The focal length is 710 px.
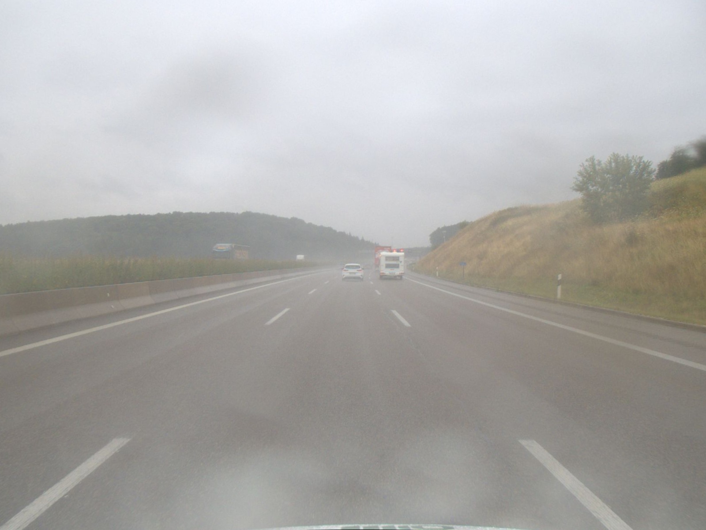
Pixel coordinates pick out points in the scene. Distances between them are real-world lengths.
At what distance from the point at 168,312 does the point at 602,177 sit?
40.3m

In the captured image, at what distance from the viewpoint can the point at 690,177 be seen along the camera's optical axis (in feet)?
185

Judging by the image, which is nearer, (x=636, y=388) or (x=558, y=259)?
(x=636, y=388)

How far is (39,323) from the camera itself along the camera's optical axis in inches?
617

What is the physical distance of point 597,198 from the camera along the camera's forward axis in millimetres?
54067

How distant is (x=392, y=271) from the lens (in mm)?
65925

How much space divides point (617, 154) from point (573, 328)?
4255cm

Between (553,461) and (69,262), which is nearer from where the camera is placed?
(553,461)

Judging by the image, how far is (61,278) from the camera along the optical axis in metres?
18.8

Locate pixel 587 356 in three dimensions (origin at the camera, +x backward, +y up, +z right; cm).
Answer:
(-1168, -143, 386)

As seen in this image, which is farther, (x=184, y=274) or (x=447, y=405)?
(x=184, y=274)

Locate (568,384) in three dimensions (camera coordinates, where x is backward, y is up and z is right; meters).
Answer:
(-9.21, -1.47, 2.79)

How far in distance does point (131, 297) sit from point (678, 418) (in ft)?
62.0

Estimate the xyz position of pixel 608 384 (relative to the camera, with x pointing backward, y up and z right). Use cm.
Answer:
(-908, -146, 327)

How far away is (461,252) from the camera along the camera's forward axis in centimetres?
6226

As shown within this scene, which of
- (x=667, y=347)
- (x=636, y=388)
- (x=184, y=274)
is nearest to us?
(x=636, y=388)

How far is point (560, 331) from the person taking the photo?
651 inches

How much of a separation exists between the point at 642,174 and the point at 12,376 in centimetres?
4962

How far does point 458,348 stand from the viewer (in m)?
13.0

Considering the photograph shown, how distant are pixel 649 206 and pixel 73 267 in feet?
147

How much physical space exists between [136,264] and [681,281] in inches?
789

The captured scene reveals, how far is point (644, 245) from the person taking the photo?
3564 centimetres

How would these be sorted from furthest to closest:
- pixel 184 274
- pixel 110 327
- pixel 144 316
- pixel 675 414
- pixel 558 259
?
pixel 558 259 → pixel 184 274 → pixel 144 316 → pixel 110 327 → pixel 675 414
